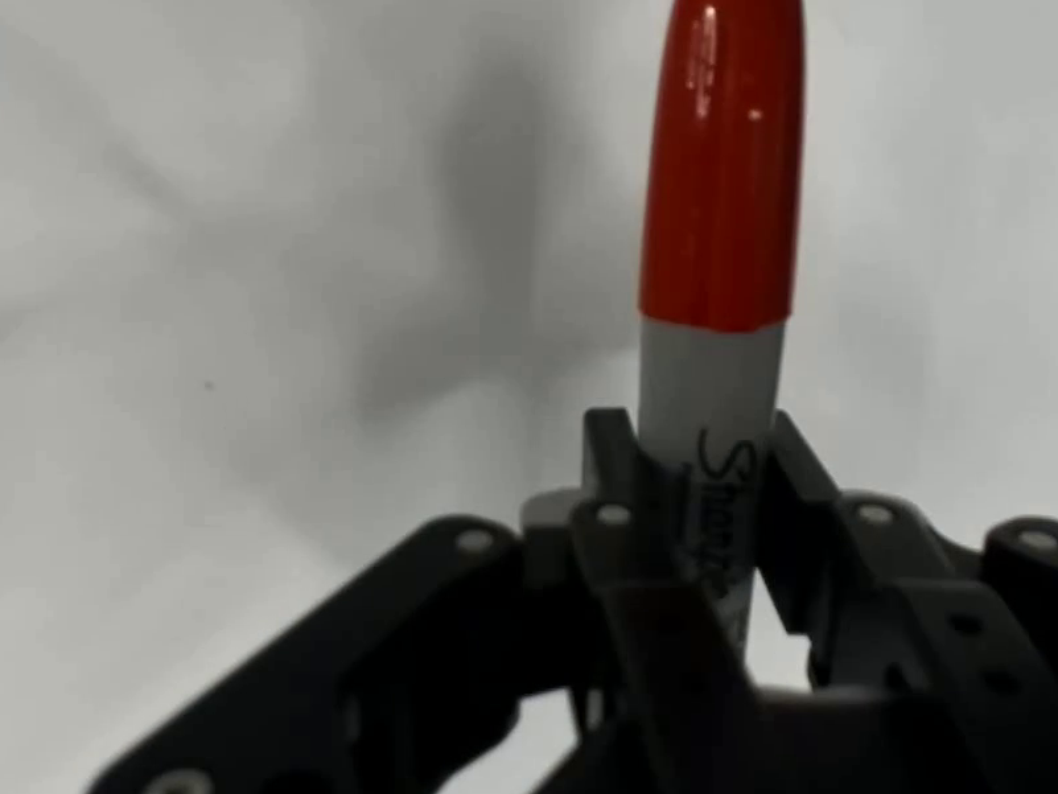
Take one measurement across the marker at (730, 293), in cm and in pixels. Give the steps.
Physical span: about 2.2 cm
Opposite edges: (640, 287), (790, 298)
Span in pixels = sqrt((790 - 640)^2 + (298 - 287)^2) = 150 px
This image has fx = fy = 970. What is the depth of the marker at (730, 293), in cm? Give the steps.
Distance = focal length * physical span / span in pixels = 970 * 2.2 / 150 = 14.2 cm
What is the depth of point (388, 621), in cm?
10.5
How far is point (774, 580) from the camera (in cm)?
14.7
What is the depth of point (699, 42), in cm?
13.4
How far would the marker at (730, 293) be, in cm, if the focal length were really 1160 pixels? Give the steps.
Distance = focal length * physical span / span in pixels = 1160 * 2.2 / 150 = 17.0 cm
